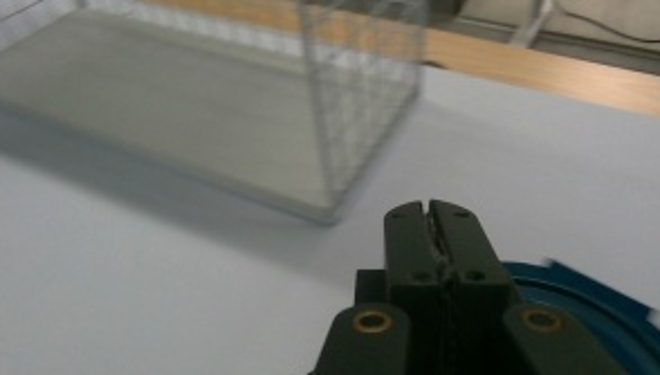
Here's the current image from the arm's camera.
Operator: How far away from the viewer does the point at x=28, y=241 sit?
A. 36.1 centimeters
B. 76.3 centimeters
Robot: A
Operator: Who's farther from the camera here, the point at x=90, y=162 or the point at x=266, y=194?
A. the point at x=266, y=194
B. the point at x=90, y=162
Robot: B
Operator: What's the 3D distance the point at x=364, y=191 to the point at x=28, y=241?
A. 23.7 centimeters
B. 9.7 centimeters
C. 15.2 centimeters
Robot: A
